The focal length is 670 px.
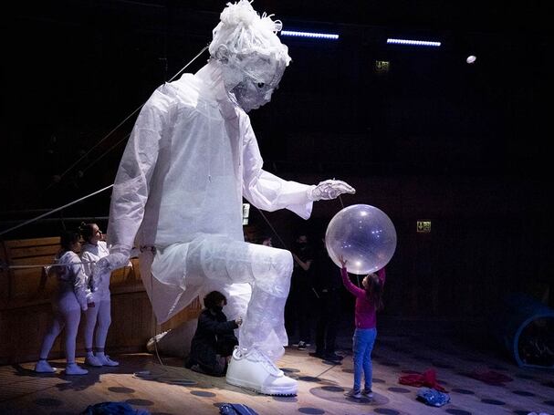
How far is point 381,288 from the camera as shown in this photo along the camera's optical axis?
5.25m

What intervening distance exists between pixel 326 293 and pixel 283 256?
265 centimetres

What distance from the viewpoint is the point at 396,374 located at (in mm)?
6292

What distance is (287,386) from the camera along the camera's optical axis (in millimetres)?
4728

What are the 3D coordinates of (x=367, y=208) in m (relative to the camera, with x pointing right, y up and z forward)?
(0.65, -0.01, 4.87)

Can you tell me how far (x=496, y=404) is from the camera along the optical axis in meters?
5.48

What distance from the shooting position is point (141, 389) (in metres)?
4.64

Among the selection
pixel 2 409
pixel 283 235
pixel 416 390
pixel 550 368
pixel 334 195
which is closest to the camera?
pixel 2 409

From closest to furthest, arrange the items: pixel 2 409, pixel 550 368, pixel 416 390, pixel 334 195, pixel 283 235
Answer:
1. pixel 2 409
2. pixel 334 195
3. pixel 416 390
4. pixel 550 368
5. pixel 283 235

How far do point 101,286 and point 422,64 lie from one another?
7286mm

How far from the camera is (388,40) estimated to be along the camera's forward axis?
8981 millimetres

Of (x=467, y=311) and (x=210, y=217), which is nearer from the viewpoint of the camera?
(x=210, y=217)

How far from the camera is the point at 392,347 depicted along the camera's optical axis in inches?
309

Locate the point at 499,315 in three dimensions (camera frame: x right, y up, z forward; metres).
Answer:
(2.61, -1.26, 7.96)

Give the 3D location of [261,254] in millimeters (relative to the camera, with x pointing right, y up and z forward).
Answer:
(-99, -298, 4319)

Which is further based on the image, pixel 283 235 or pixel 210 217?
pixel 283 235

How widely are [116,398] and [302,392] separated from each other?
141 cm

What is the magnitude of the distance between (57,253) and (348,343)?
12.2 ft

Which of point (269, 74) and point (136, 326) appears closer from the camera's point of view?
point (269, 74)

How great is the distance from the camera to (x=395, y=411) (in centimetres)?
489

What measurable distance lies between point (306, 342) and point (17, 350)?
312 centimetres

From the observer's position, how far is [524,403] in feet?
18.5

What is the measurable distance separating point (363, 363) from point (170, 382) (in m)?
1.51
